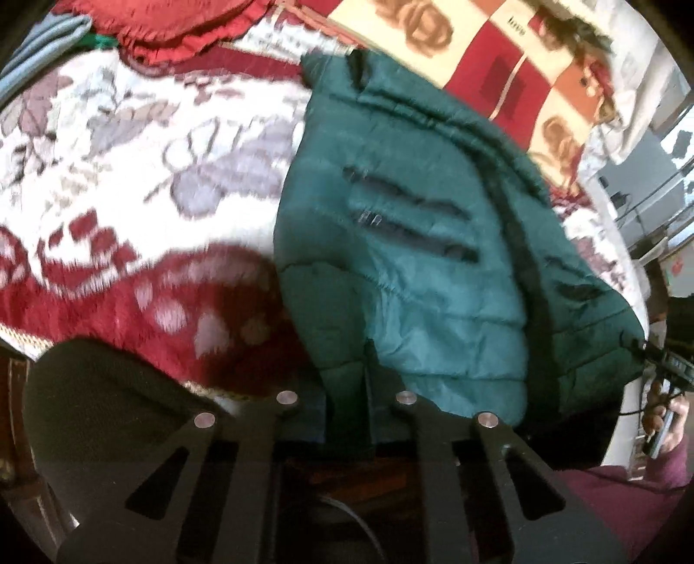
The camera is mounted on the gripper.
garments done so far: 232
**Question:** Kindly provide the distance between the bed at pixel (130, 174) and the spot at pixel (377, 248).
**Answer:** 21.5cm

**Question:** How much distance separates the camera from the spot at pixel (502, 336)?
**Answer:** 17.6cm

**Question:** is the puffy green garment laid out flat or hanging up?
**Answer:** It's laid out flat on the bed.

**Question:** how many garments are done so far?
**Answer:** 232 garments

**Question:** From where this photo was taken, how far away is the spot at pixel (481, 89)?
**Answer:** 41.4cm

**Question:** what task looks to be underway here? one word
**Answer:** Folding

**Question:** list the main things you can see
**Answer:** A green puffer garment, a floral blanket, a red frilled cushion, a rose-print checked fabric item, the gripper's jaws, and a hand holding another device at the right.

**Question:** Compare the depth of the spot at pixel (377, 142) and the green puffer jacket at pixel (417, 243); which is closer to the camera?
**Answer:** the green puffer jacket at pixel (417, 243)

